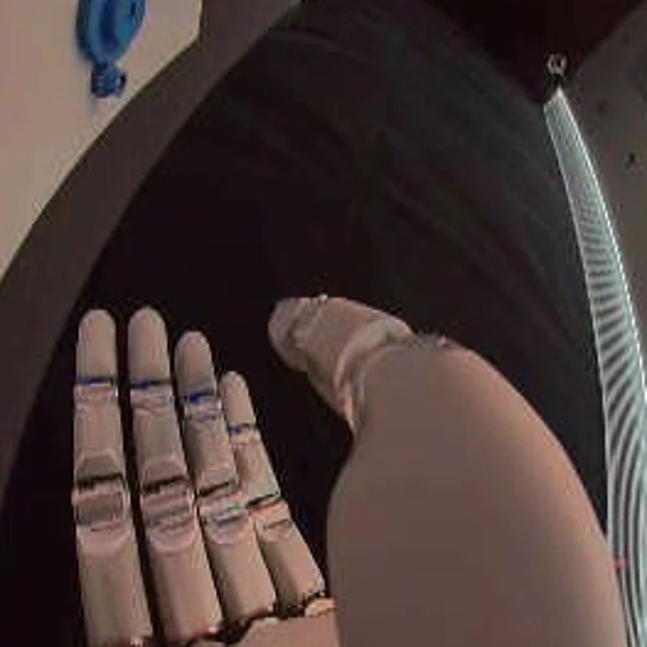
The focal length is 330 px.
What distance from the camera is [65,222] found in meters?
0.224

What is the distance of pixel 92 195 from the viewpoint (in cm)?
25.2

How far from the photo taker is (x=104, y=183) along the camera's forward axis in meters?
0.266

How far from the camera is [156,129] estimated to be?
32.8 centimetres

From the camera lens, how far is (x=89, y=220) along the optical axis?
0.262 meters

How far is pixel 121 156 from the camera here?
0.916 ft
